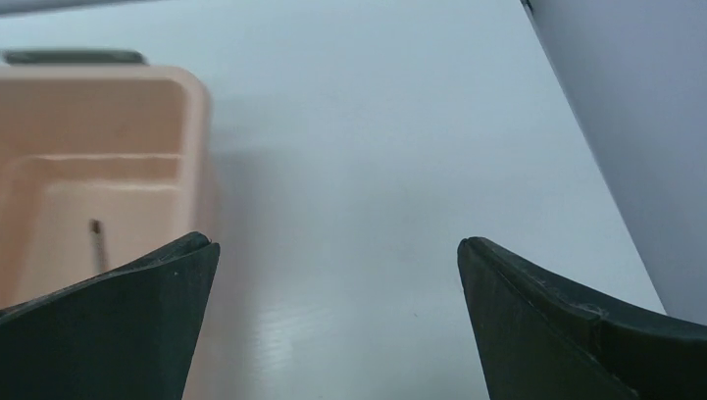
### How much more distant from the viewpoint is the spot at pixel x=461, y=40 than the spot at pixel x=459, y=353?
About 13.7 cm

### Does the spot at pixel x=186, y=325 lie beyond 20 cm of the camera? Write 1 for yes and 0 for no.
0

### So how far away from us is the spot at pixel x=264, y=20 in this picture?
About 49.9 cm

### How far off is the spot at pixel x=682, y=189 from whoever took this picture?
About 40.7 cm

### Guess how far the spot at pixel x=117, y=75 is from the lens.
About 28.3 cm

